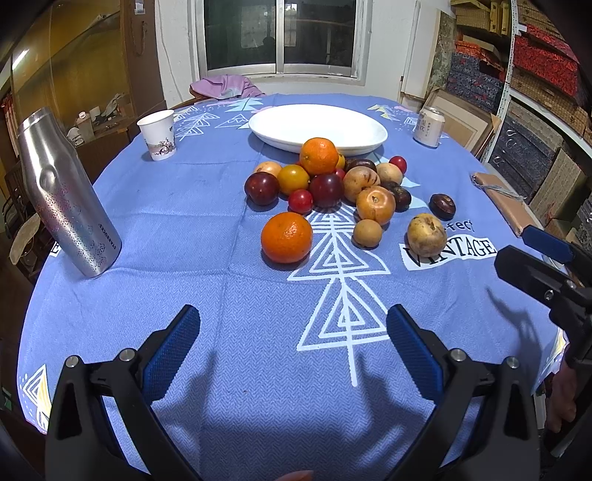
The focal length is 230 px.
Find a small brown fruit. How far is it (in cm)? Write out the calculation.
Position in the image: (367, 233)
Opposite edges: (364, 248), (371, 219)
Size in the image = sqrt((371 - 364)^2 + (248 - 219)^2) = 30 px
Actual size: about 3.0 cm
Depth = focal length * actual size / size in the image = 230 * 3.0 / 30 = 23.0 cm
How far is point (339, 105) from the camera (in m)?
0.577
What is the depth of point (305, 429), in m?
0.115
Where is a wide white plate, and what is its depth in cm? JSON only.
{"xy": [318, 128], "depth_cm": 42.1}
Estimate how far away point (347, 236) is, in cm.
23.3
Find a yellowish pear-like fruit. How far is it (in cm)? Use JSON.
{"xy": [426, 235], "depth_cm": 19.7}
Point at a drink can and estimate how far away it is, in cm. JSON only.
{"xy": [428, 127], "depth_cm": 39.2}
